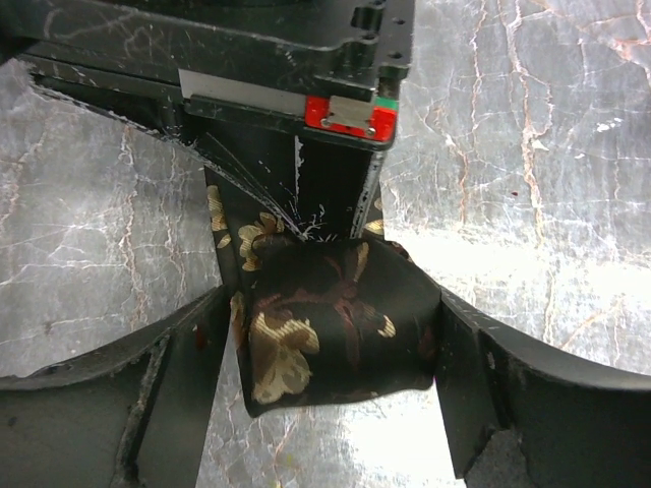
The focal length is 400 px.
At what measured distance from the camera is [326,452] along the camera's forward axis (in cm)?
17.2

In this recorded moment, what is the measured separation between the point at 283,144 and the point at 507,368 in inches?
3.42

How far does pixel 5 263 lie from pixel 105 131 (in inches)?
2.76

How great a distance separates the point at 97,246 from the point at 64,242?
14 mm

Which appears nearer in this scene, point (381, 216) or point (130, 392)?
point (130, 392)

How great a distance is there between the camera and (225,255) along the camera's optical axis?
16.8cm

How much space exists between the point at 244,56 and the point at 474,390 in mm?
92

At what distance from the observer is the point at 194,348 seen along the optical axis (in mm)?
111

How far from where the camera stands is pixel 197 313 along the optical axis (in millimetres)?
114

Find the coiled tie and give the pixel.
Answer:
(336, 306)

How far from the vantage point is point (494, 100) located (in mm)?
197

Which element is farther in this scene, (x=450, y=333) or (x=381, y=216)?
(x=381, y=216)

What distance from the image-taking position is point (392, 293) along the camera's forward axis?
127 millimetres

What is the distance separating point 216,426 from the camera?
16.9 cm

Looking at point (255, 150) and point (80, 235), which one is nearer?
point (255, 150)

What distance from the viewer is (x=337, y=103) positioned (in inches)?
3.29

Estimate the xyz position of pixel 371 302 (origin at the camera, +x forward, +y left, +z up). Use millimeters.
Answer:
(124, -12, -18)

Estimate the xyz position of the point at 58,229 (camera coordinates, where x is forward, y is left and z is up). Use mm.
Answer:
(171, 118, 7)
